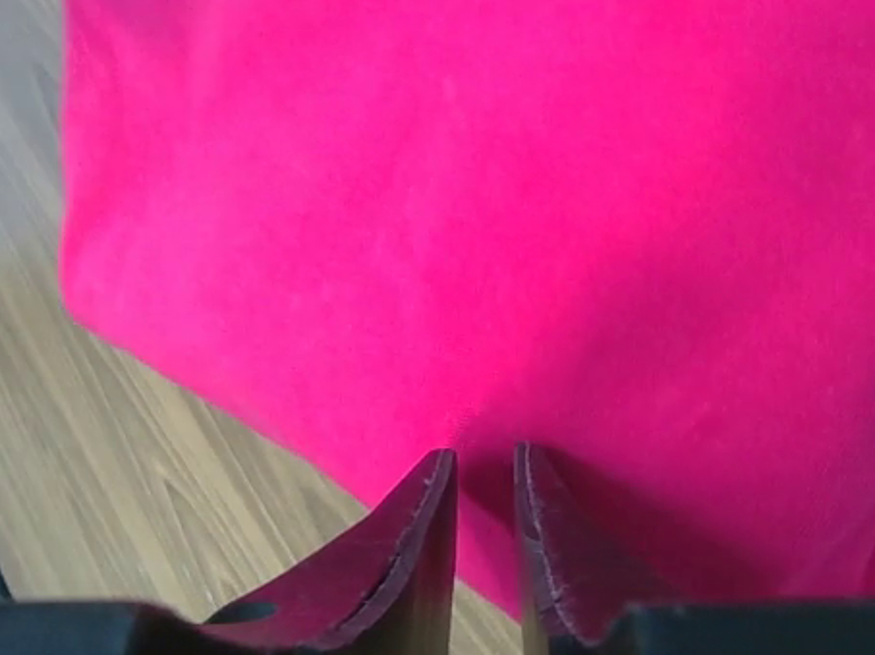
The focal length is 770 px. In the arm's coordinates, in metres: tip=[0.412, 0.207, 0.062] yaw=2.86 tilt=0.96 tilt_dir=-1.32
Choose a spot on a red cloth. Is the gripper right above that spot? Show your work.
Red cloth: at (671, 190)
Spot straight below the gripper: (499, 455)
Gap right in the picture ≈ 0.037 m
Gap up in the picture ≈ 0.049 m
Picture right, in the arm's axes = (cos(yaw), sin(yaw)) = (cos(2.86), sin(2.86)) = (-0.961, 0.278)
Picture up, in the arm's axes = (-sin(yaw), cos(yaw)) = (-0.278, -0.961)
Move = gap right × picture right + gap up × picture up = 0.037 × (-0.961, 0.278) + 0.049 × (-0.278, -0.961) = (-0.049, -0.037) m
New position = tip + move = (0.412, 0.207) + (-0.049, -0.037) = (0.363, 0.170) m
Length of the move = √((-0.049)² + (-0.037)²) = 0.061 m
Lined up (within 0.02 m)? 0.061 ≥ 0.02, so no
